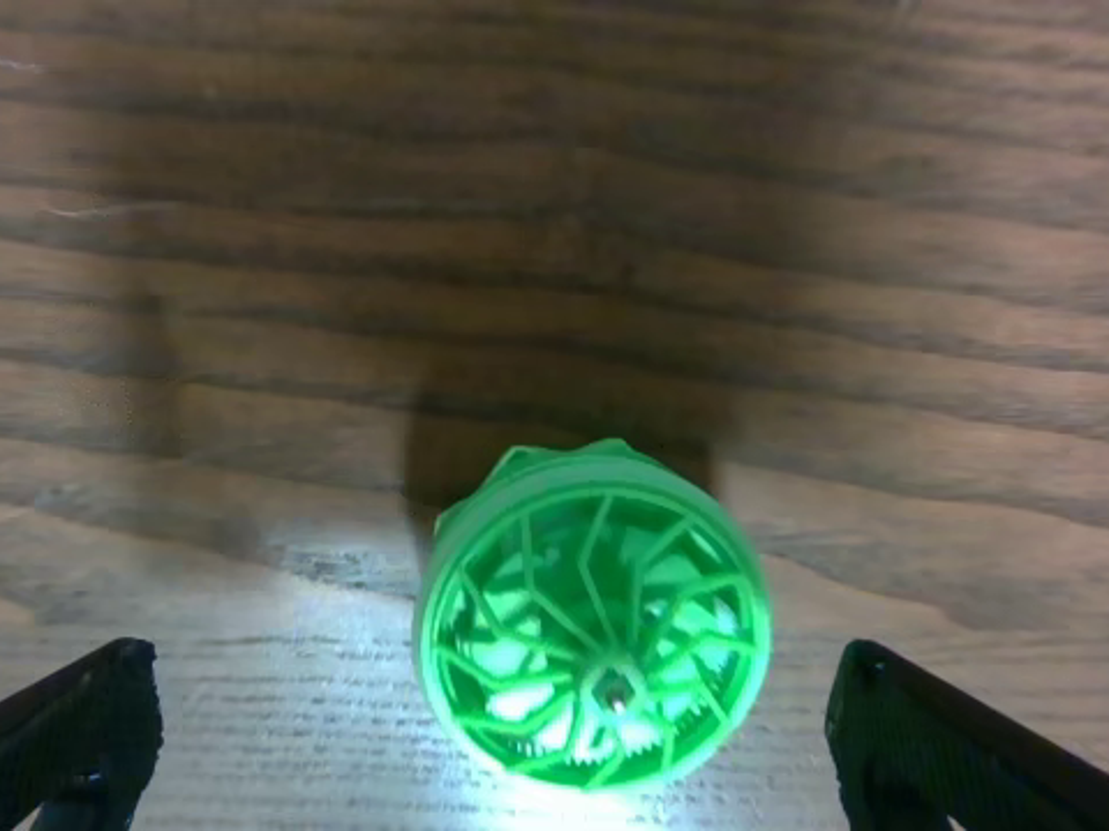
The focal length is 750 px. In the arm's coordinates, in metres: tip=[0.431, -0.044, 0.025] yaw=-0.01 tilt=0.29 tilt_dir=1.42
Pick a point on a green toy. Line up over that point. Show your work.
Green toy: at (594, 626)
Where the gripper would land: (474, 653)
Offset right in the picture: about 0.016 m
Offset up in the picture: about 0.006 m
Picture right, in the arm's axes = (cos(yaw), sin(yaw)) = (cos(-0.01), sin(-0.01)) = (1.000, -0.010)
Picture up, in the arm's axes = (-sin(yaw), cos(yaw)) = (0.010, 1.000)
Move = offset right * picture right + offset up * picture up = 0.016 * (1.000, -0.010) + 0.006 * (0.010, 1.000) = (0.016, 0.006) m
New position = tip + move = (0.431, -0.044) + (0.016, 0.006) = (0.447, -0.038) m
Distance to move = sqrt(0.016^2 + 0.006^2) = 0.017 m
Already lined up (within 0.02 m)? 0.017 < 0.02, so yes
